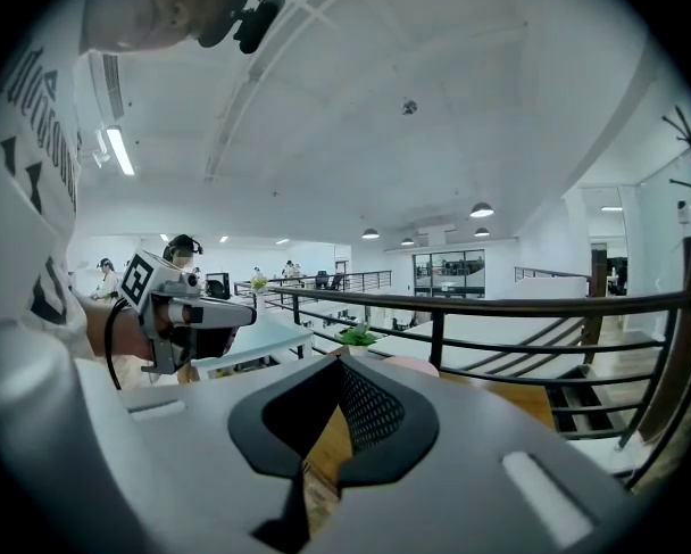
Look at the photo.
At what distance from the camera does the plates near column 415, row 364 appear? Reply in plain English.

The distance from the camera to the plates near column 415, row 364 is 26.1 inches.

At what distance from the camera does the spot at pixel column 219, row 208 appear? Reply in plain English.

The distance from the camera to the spot at pixel column 219, row 208 is 139.3 inches.

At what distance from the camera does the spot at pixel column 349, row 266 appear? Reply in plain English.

The distance from the camera to the spot at pixel column 349, row 266 is 267.9 inches.

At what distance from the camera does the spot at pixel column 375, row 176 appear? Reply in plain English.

The distance from the camera to the spot at pixel column 375, row 176 is 144.7 inches.

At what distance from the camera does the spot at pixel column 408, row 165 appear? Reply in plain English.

The distance from the camera to the spot at pixel column 408, row 165 is 126.4 inches.

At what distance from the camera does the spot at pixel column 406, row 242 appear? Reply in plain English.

The distance from the camera to the spot at pixel column 406, row 242 is 256.8 inches.

